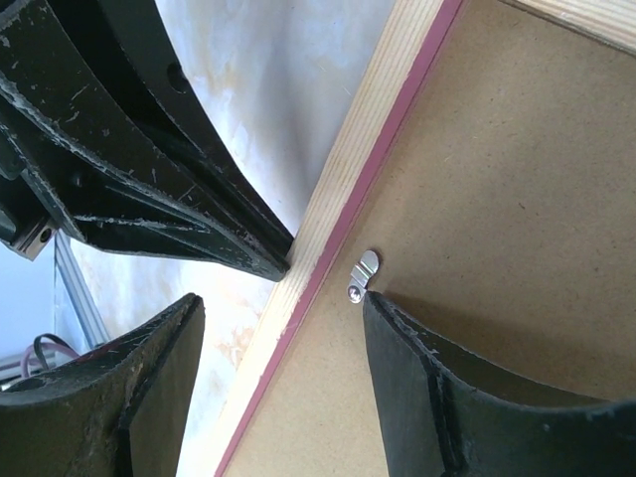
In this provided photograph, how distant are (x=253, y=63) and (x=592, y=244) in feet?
0.523

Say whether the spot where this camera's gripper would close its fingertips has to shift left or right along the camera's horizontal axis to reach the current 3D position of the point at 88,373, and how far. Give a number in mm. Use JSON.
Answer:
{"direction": "left", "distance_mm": 31}

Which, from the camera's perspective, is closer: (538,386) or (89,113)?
(538,386)

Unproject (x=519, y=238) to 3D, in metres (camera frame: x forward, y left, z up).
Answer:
(0.114, -0.052, 0.000)

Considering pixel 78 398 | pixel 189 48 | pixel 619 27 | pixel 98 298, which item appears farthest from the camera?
pixel 98 298

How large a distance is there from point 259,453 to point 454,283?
15.9cm

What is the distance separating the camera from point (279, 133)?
19.4 centimetres

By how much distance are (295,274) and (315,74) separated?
0.263ft

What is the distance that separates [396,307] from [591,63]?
0.250ft

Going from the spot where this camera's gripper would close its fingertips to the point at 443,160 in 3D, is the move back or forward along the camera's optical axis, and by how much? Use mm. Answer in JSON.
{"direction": "back", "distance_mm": 22}

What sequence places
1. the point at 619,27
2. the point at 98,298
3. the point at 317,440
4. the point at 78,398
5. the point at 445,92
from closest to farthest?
the point at 78,398 < the point at 619,27 < the point at 445,92 < the point at 317,440 < the point at 98,298

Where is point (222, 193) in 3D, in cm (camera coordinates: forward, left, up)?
(14.6, 3.3, 1.6)

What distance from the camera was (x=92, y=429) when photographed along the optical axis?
0.209 ft

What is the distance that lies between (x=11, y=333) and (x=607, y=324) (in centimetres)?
78.7

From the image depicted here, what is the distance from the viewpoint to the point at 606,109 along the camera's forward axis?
0.318 feet

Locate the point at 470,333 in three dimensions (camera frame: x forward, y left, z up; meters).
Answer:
(0.127, -0.044, -0.028)

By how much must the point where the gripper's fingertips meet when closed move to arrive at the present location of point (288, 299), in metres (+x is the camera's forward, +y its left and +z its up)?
(0.027, 0.000, -0.003)

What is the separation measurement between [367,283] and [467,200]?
47 mm

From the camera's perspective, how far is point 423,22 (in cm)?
11.5

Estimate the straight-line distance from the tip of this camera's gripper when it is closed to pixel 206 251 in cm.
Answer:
3.7

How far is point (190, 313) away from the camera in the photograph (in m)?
0.123

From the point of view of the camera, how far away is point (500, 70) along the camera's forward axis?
112mm

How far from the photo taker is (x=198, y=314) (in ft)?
0.451

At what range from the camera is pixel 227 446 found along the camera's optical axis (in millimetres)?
244

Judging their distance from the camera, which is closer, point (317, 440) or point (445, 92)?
point (445, 92)

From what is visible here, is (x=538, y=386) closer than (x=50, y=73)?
Yes

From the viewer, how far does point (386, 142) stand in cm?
13.5
